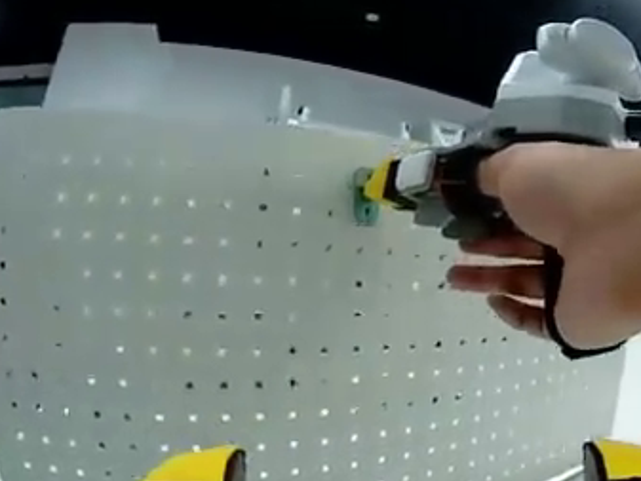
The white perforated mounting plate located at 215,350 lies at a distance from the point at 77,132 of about 19 centimeters.
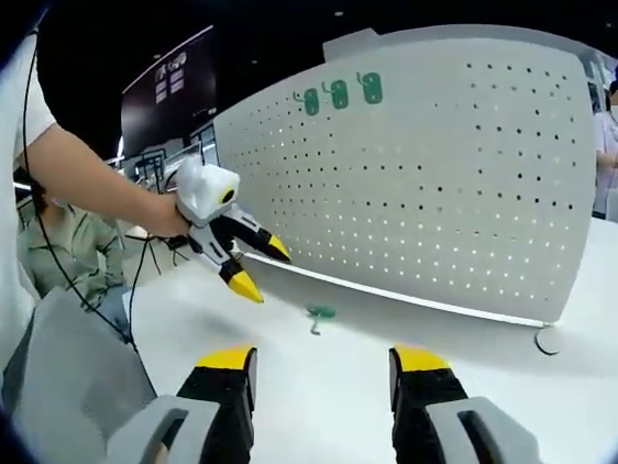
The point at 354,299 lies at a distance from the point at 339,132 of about 26 centimeters.
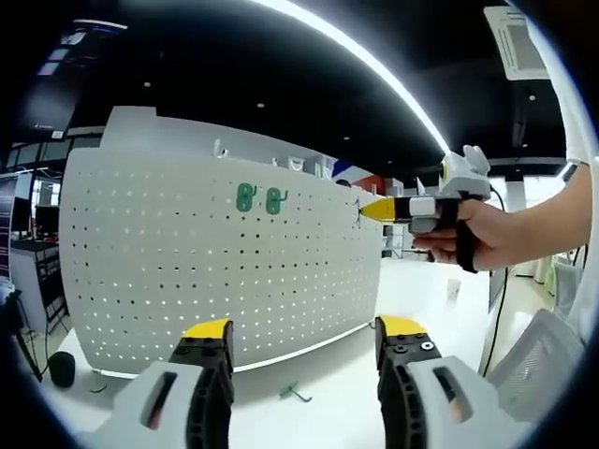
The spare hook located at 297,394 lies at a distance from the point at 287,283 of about 20 centimeters.
